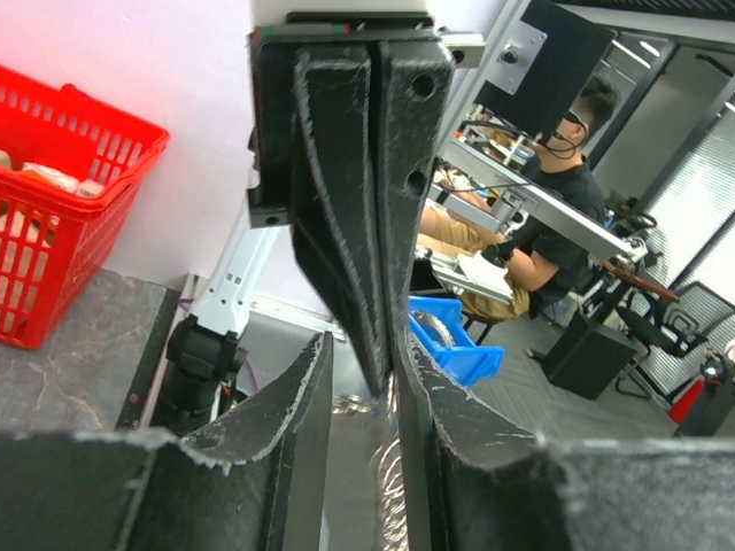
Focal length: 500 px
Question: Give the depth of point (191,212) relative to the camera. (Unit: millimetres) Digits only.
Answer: 824

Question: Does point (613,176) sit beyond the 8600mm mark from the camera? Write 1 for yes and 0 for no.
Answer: 0

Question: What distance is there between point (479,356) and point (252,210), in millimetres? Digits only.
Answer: 787

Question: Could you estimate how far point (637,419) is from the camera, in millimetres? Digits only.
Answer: 3359

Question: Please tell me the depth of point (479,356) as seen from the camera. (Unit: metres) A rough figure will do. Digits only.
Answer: 0.94

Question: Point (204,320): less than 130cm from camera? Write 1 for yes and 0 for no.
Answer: 1

